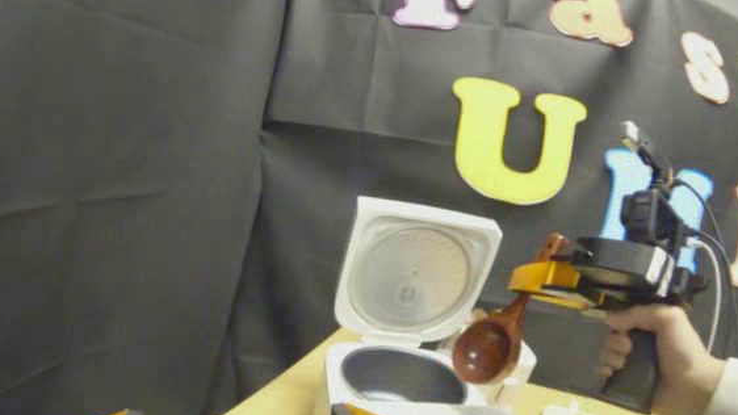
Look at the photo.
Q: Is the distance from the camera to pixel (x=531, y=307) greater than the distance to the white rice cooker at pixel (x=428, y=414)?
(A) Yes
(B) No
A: A
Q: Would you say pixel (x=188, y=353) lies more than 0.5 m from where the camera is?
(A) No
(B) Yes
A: B
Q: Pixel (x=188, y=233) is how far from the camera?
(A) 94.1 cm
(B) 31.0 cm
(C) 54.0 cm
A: A
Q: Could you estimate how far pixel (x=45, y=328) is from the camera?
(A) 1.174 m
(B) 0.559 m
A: B
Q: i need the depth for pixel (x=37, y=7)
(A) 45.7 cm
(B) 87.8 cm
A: A
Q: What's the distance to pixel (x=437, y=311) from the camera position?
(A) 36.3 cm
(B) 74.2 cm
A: B
